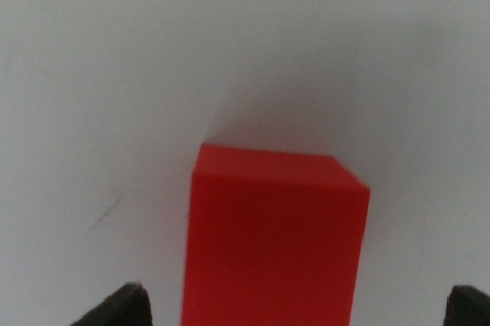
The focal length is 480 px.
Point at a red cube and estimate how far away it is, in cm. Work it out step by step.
Position in the image: (279, 202)
Edges: (188, 242), (358, 256)
Apparent size = √((358 - 188)² + (256 - 242)²) = 171 px
True size ≈ 4.8 cm
Depth = focal length × true size / apparent size = 480 × 4.8 / 171 = 13.5 cm
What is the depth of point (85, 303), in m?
0.179
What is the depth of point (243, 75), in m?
0.164
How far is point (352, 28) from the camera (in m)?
0.164
